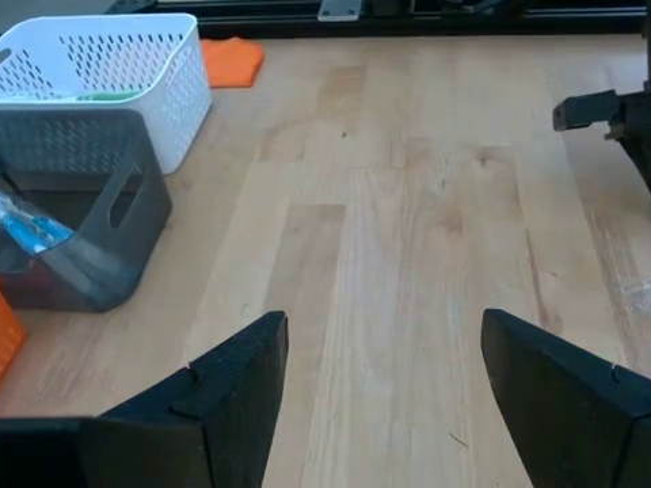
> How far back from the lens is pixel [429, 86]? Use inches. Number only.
18.1
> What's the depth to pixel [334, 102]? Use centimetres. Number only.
45.7
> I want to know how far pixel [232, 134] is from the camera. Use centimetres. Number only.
44.0
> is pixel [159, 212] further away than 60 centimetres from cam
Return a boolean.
false
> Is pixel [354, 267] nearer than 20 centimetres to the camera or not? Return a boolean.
false
